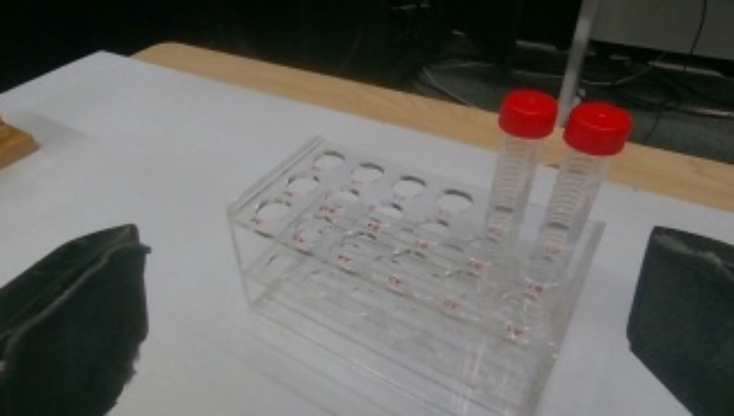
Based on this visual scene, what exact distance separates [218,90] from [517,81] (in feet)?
5.31

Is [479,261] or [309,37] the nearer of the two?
[479,261]

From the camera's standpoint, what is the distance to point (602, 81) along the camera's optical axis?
6.029 feet

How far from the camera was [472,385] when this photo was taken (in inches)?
9.45

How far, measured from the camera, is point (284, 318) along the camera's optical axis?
27.2 centimetres

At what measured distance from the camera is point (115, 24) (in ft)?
4.38

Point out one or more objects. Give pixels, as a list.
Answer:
- clear plastic rack (389,286)

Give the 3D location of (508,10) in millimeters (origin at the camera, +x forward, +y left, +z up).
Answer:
(1585, -439, 617)

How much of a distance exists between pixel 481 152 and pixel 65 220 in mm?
317

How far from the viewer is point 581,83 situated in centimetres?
183.6

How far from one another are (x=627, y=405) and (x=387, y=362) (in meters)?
0.11

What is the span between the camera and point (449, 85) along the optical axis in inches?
74.82

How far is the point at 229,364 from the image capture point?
0.821 feet

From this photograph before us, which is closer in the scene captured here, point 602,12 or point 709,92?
point 602,12

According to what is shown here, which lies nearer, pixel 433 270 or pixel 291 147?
pixel 433 270

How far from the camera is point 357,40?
156.7cm

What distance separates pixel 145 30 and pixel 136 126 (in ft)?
3.85

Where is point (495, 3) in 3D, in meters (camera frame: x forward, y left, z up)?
(1.689, -0.422, 0.681)
